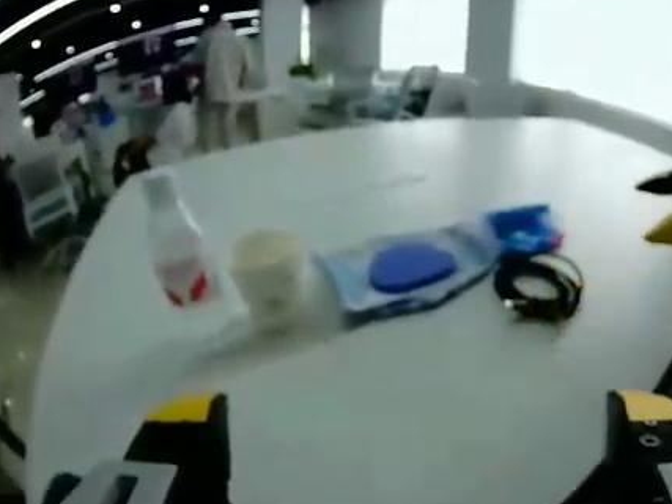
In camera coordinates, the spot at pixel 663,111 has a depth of 1246 mm.
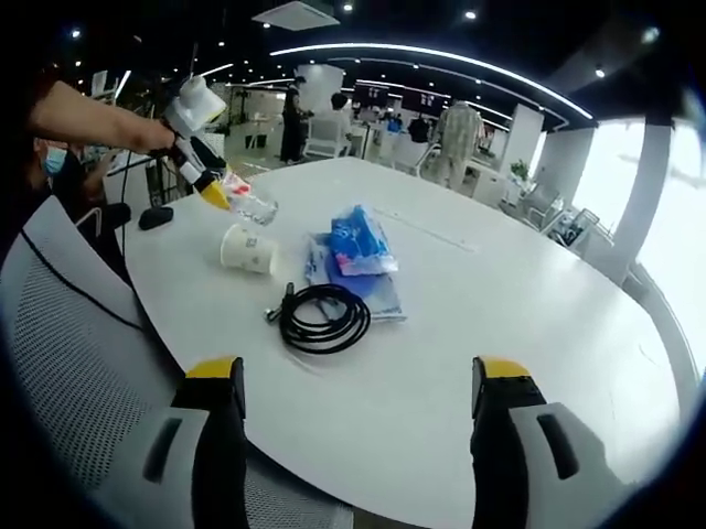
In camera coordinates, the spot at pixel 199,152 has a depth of 269 mm.
